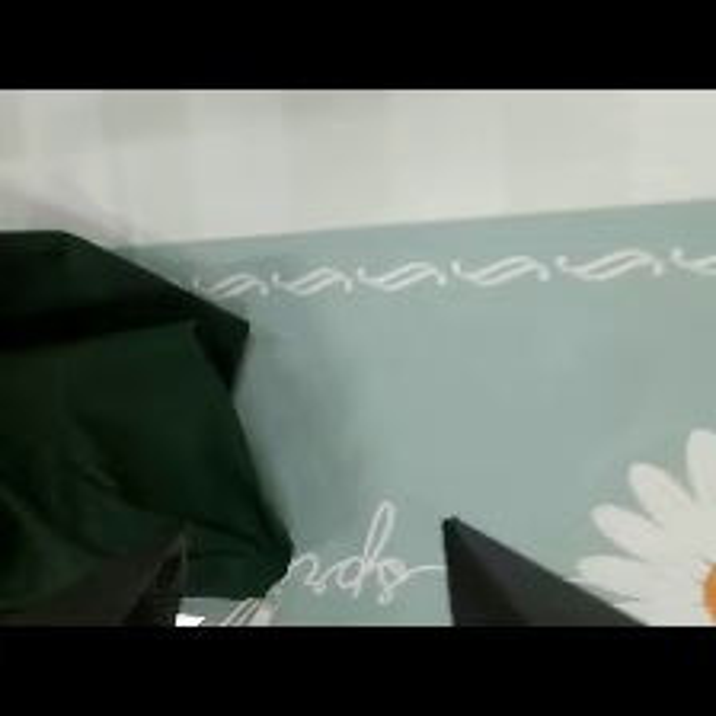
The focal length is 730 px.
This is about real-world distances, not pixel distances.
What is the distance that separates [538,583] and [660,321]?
0.434 feet

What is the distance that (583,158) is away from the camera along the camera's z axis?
9.45 inches

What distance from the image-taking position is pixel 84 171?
308 millimetres

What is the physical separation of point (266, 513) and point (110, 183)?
15.4 cm

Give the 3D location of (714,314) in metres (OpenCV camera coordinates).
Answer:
(0.130, -0.027, 0.237)

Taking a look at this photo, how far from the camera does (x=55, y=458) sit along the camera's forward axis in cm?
32.3

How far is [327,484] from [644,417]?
0.123 meters

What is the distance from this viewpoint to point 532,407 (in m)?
0.265

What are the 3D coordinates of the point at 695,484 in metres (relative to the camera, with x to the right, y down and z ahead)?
(0.132, 0.030, 0.252)

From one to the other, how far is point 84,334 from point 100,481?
0.064 m

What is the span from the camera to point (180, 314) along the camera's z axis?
303mm

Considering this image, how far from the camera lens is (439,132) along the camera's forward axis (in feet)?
0.833

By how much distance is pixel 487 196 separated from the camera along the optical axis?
0.253 metres

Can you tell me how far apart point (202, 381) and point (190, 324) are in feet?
0.080

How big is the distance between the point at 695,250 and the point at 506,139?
0.232 ft

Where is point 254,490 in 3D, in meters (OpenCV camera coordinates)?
(-0.024, 0.040, 0.312)

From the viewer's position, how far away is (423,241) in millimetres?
265

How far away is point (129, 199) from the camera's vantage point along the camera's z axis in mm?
304
